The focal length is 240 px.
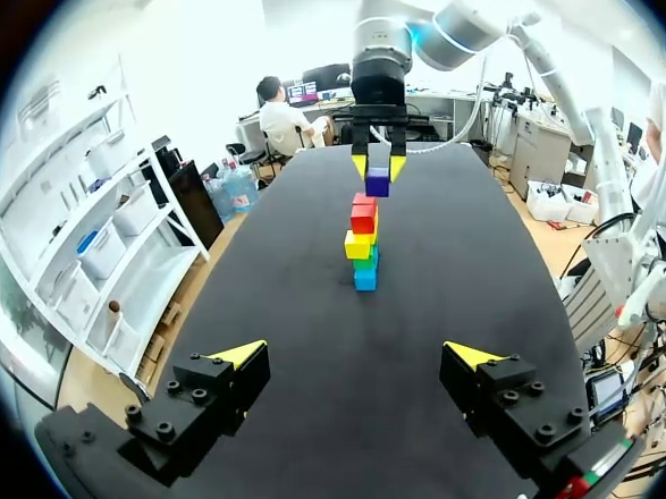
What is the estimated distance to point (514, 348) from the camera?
238 mm

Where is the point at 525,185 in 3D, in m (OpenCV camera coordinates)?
(1.695, -0.600, 1.561)

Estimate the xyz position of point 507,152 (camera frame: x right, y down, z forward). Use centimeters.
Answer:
(187.1, -109.6, 193.8)

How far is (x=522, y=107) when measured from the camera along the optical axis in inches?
54.76

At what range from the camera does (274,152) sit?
2.484 m

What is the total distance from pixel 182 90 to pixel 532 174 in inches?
136.60

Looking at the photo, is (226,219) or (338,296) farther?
(226,219)

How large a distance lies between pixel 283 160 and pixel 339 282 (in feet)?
8.229

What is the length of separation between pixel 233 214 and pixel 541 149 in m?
2.869

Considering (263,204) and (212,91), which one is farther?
(212,91)

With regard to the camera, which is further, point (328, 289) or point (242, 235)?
point (242, 235)

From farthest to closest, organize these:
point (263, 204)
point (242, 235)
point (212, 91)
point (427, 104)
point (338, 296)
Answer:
point (427, 104) > point (212, 91) > point (263, 204) > point (242, 235) > point (338, 296)

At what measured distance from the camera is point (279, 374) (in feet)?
0.953

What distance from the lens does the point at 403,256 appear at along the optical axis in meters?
0.407

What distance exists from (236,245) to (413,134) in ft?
7.878

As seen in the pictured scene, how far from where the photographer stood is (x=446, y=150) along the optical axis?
0.732 metres

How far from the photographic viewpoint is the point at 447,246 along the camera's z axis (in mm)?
405

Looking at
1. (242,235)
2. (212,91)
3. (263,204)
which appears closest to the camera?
(242,235)

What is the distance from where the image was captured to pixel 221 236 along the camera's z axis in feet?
6.577

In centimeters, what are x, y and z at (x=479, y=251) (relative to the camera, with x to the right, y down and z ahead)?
(26.8, 0.1, 38.1)

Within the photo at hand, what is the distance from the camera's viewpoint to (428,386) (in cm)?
24.1

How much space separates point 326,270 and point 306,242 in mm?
94

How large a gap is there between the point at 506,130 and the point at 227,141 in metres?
3.201
